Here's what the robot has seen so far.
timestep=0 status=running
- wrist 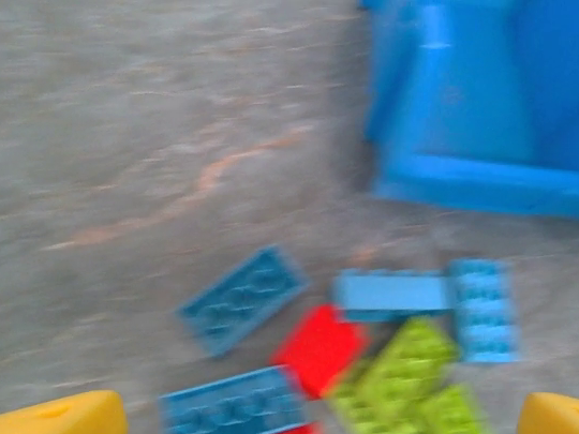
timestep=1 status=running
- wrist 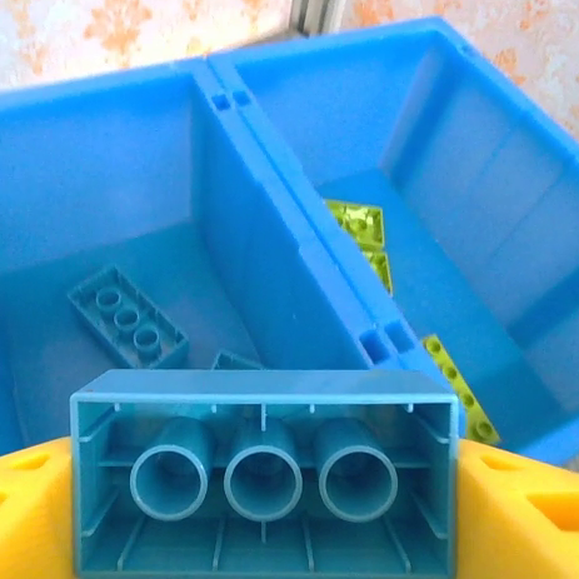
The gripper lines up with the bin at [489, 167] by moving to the right.
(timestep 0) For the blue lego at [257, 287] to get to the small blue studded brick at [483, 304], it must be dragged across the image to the right.
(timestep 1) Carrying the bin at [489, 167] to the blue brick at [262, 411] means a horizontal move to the left in the frame.
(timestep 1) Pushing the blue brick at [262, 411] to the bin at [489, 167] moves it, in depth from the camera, farther
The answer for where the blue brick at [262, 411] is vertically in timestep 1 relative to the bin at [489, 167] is down.
